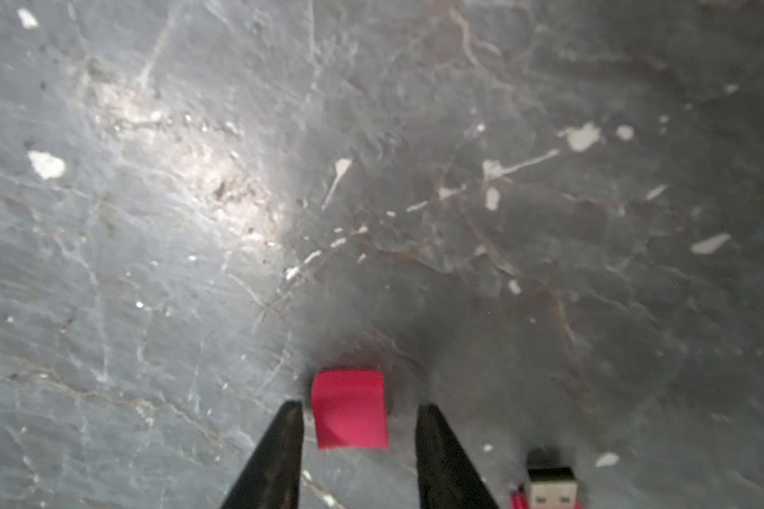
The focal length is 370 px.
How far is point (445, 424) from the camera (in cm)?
8.5
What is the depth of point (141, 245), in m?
0.089
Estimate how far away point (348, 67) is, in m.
0.073
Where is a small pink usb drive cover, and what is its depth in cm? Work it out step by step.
Location: (350, 410)
Endpoints: (312, 413), (386, 407)
Size in pixels = √((386 − 312)² + (413 − 407)²) = 74 px
Actual size ≈ 1.9 cm
Distance from the camera = focal length × actual size / size in pixels = 370 × 1.9 / 74 = 9.5 cm
